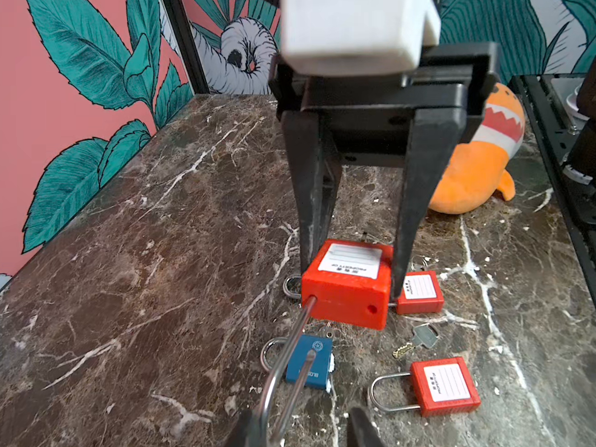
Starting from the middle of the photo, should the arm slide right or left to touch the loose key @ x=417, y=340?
right

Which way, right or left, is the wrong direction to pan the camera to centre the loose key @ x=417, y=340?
left

